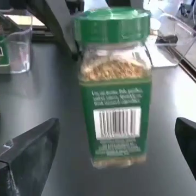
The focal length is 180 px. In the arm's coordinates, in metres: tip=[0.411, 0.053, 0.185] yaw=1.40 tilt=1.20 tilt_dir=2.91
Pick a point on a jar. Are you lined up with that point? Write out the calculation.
Jar: pixel (114, 81)
Where the gripper would land, going straight down: (121, 126)
Error right in the image ~ -0.010 m
Error up in the image ~ 0.007 m
Image right, in the arm's axes = (cos(yaw), sin(yaw)) = (cos(1.40), sin(1.40)) = (0.170, 0.985)
Image up, in the arm's axes = (-sin(yaw), cos(yaw)) = (-0.985, 0.170)
Move = error right * image right + error up * image up = -0.010 * (0.170, 0.985) + 0.007 * (-0.985, 0.170) = (-0.009, -0.009) m
Goal = tip + move = (0.411, 0.053) + (-0.009, -0.009) = (0.402, 0.044) m
Length of the move = sqrt((-0.009)**2 + (-0.009)**2) = 0.013 m
Lined up (within 0.02 m)? 0.013 < 0.02, so yes
